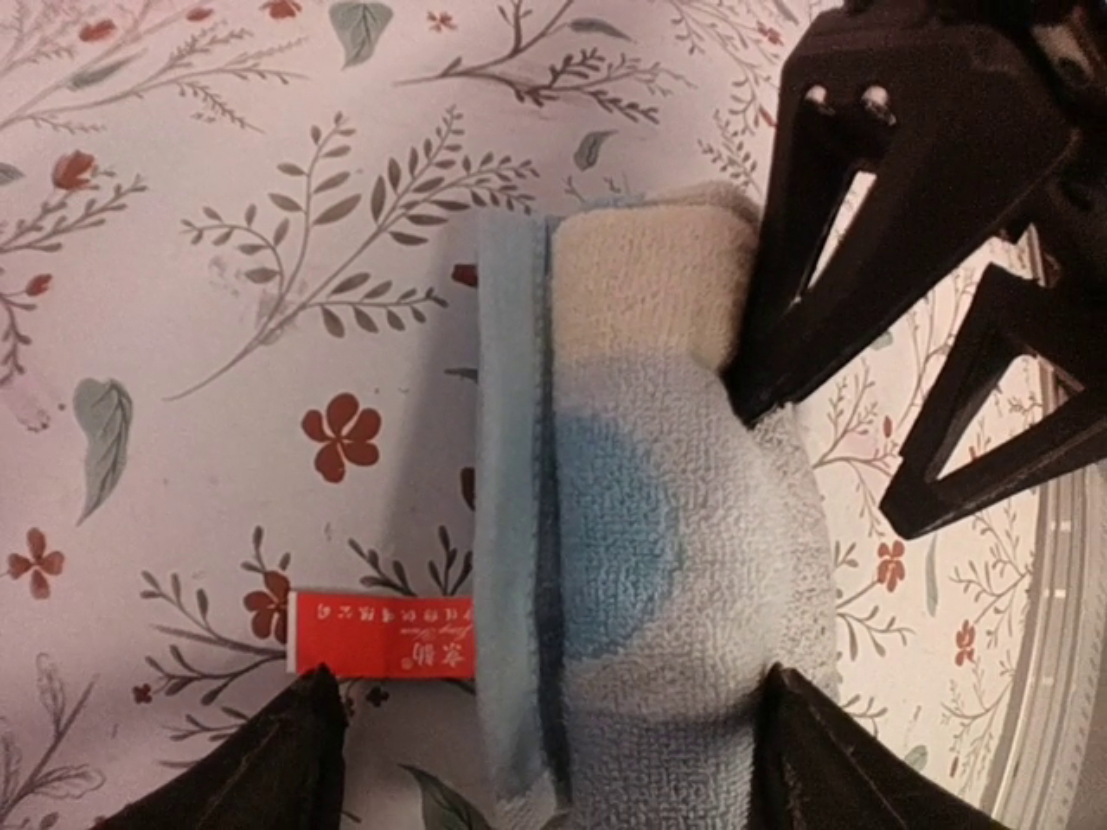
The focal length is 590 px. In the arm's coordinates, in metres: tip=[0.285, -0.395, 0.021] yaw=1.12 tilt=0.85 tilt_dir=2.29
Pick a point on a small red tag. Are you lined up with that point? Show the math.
Small red tag: pixel (377, 638)
Going straight down, the gripper lands at: (550, 704)
Gap right in the picture ≈ -0.027 m
Gap up in the picture ≈ 0.010 m
Picture right, in the arm's axes = (cos(yaw), sin(yaw)) = (cos(1.12), sin(1.12)) = (0.436, 0.900)
Picture up, in the arm's axes = (-sin(yaw), cos(yaw)) = (-0.900, 0.436)
Move = gap right × picture right + gap up × picture up = -0.027 × (0.436, 0.900) + 0.010 × (-0.900, 0.436) = (-0.021, -0.020) m
Goal = tip + move = (0.285, -0.395) + (-0.021, -0.020) = (0.264, -0.415) m
Distance to move = √((-0.021)² + (-0.020)²) = 0.029 m
Lined up (within 0.02 m)? 0.029 ≥ 0.02, so no
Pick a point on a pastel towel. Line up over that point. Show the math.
Pastel towel: pixel (654, 549)
Going straight down, the gripper lands at: (550, 704)
Gap right in the picture ≈ 0.011 m
Gap up in the picture ≈ 0.026 m
Picture right, in the arm's axes = (cos(yaw), sin(yaw)) = (cos(1.12), sin(1.12)) = (0.436, 0.900)
Picture up, in the arm's axes = (-sin(yaw), cos(yaw)) = (-0.900, 0.436)
Move = gap right × picture right + gap up × picture up = 0.011 × (0.436, 0.900) + 0.026 × (-0.900, 0.436) = (-0.019, 0.021) m
Goal = tip + move = (0.285, -0.395) + (-0.019, 0.021) = (0.266, -0.374) m
Distance to move = √((-0.019)² + 0.021²) = 0.028 m
Already lined up (within 0.02 m)? 0.028 ≥ 0.02, so no
